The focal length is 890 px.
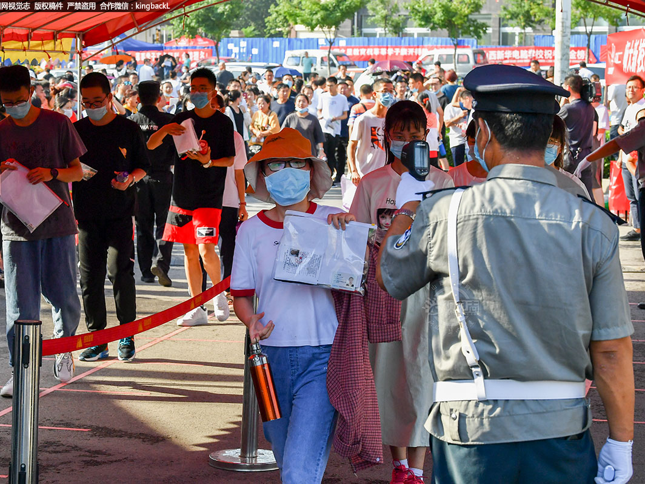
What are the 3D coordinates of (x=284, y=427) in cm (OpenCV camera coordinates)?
(-16, 76, 368)

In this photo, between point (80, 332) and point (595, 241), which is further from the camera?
point (80, 332)

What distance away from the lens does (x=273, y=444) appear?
3.73 metres

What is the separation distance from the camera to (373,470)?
494cm

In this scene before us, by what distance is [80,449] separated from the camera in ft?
16.9

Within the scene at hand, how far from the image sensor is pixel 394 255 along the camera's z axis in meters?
2.63

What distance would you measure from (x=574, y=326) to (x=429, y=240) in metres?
0.46

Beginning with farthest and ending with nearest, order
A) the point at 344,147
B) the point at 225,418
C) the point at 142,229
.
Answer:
the point at 344,147, the point at 142,229, the point at 225,418

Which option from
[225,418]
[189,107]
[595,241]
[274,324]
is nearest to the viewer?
[595,241]

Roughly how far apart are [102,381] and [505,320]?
15.5ft

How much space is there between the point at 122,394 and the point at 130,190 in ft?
5.18

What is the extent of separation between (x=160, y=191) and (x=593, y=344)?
774 centimetres

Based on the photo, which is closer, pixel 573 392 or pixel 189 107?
pixel 573 392

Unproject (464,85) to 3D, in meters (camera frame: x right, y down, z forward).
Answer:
(0.42, -0.47, 2.67)

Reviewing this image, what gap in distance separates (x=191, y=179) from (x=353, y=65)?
36043mm

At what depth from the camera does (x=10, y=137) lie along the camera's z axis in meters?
6.01

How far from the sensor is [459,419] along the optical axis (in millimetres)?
2476

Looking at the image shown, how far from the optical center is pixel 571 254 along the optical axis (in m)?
2.41

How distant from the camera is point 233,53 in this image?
59423mm

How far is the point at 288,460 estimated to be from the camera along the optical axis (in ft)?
11.4

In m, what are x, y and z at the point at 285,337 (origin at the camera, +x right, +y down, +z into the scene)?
(-0.15, 0.39, 3.64)

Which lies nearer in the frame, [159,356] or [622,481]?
[622,481]

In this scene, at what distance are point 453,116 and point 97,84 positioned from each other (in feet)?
34.1
